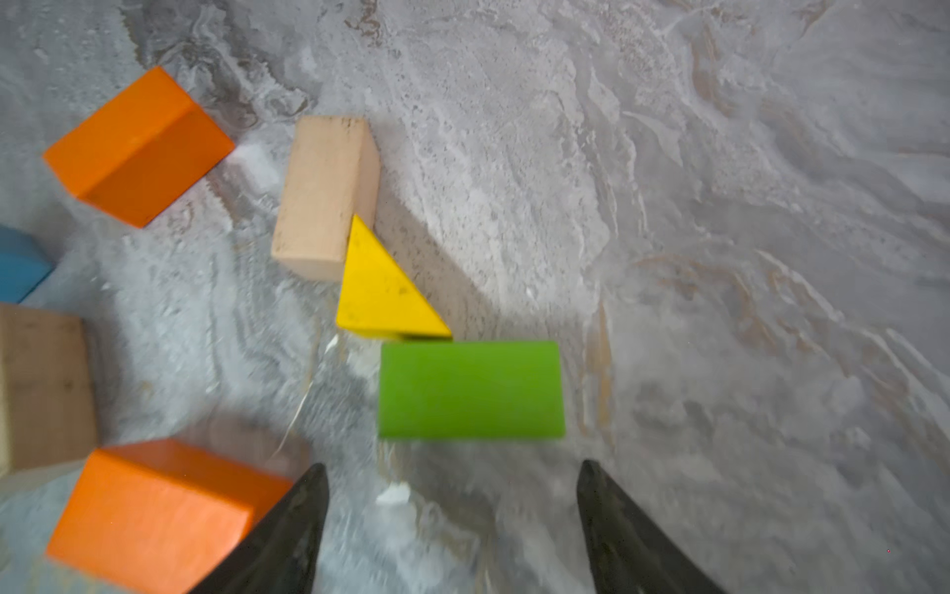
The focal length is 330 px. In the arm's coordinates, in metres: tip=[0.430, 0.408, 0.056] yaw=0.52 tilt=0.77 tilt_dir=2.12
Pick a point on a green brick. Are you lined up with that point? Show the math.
Green brick: pixel (470, 389)
Spot straight below the gripper: (460, 462)
Gap right in the picture ≈ 0.004 m
Gap up in the picture ≈ 0.024 m
Picture right, in the arm's axes = (cos(yaw), sin(yaw)) = (cos(0.52), sin(0.52)) = (0.868, 0.497)
Picture up, in the arm's axes = (-sin(yaw), cos(yaw)) = (-0.497, 0.868)
Move = gap right × picture right + gap up × picture up = 0.004 × (0.868, 0.497) + 0.024 × (-0.497, 0.868) = (-0.008, 0.023) m
Target = tip + move = (0.430, 0.408) + (-0.008, 0.023) = (0.422, 0.431) m
Length of the move = √((-0.008)² + 0.023²) = 0.024 m
Lined up (within 0.02 m)? 0.024 ≥ 0.02, so no
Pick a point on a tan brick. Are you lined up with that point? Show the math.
Tan brick: pixel (324, 195)
Spot straight below the gripper: (460, 462)
Gap right in the picture ≈ -0.054 m
Gap up in the picture ≈ 0.092 m
Picture right, in the arm's axes = (cos(yaw), sin(yaw)) = (cos(0.52), sin(0.52)) = (0.868, 0.497)
Picture up, in the arm's axes = (-sin(yaw), cos(yaw)) = (-0.497, 0.868)
Move = gap right × picture right + gap up × picture up = -0.054 × (0.868, 0.497) + 0.092 × (-0.497, 0.868) = (-0.093, 0.053) m
Target = tip + move = (0.430, 0.408) + (-0.093, 0.053) = (0.337, 0.461) m
Length of the move = √((-0.093)² + 0.053²) = 0.107 m
Lined up (within 0.02 m)? 0.107 ≥ 0.02, so no
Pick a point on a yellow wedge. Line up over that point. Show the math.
Yellow wedge: pixel (378, 288)
Spot straight below the gripper: (460, 462)
Gap right in the picture ≈ -0.030 m
Gap up in the picture ≈ 0.056 m
Picture right, in the arm's axes = (cos(yaw), sin(yaw)) = (cos(0.52), sin(0.52)) = (0.868, 0.497)
Picture up, in the arm's axes = (-sin(yaw), cos(yaw)) = (-0.497, 0.868)
Move = gap right × picture right + gap up × picture up = -0.030 × (0.868, 0.497) + 0.056 × (-0.497, 0.868) = (-0.054, 0.034) m
Target = tip + move = (0.430, 0.408) + (-0.054, 0.034) = (0.376, 0.442) m
Length of the move = √((-0.054)² + 0.034²) = 0.064 m
Already lined up (within 0.02 m)? 0.064 ≥ 0.02, so no
